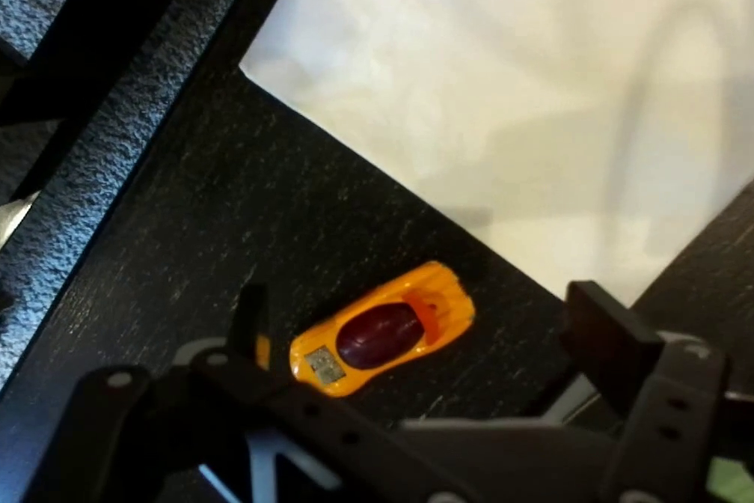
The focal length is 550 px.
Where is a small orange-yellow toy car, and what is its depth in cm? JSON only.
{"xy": [383, 331], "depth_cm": 19.7}
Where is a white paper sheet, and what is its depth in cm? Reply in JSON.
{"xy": [506, 113], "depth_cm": 18.8}
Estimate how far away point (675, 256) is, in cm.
19.6
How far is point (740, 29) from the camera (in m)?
0.174
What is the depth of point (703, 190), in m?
0.188
